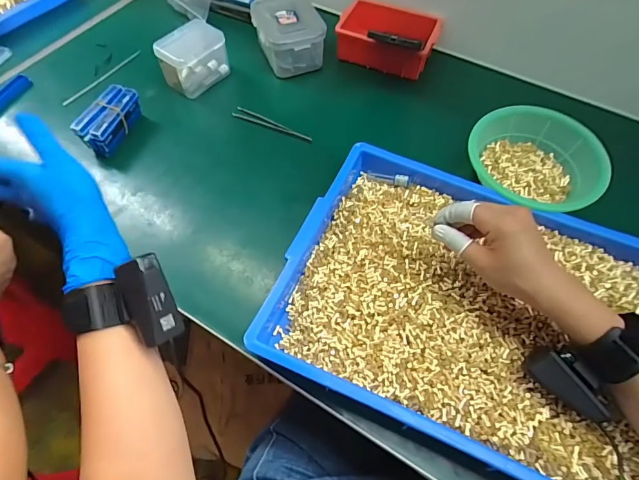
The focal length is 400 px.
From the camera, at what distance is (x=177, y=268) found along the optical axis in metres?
0.46

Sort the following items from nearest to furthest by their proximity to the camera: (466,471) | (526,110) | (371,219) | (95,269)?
(95,269) < (466,471) < (371,219) < (526,110)

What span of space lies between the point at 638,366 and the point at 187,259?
447 millimetres

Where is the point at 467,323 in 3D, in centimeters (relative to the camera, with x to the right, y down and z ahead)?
(15.0, 8.4, 40.0)

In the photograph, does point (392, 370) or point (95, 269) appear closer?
point (95, 269)

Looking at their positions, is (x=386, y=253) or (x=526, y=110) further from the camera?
(x=526, y=110)

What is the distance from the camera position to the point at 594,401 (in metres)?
0.34

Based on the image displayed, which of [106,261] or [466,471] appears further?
[466,471]

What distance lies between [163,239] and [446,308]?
338mm

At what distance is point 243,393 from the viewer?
99.8cm

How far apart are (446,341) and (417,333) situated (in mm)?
29

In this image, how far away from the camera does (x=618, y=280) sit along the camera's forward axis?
423 mm

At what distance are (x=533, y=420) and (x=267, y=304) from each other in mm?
270

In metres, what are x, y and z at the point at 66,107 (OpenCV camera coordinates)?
(-0.380, -0.199, 0.593)

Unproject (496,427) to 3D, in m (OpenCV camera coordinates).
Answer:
(0.160, 0.168, 0.355)

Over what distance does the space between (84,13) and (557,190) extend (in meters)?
0.85

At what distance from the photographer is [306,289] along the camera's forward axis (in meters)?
0.43

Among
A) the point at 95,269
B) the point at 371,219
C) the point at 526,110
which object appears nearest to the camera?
the point at 95,269

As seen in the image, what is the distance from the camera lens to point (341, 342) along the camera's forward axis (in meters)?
0.40

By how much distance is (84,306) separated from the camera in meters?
0.31

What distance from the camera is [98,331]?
31.4cm

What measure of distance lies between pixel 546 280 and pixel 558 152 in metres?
0.31

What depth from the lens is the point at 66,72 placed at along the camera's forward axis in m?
0.63
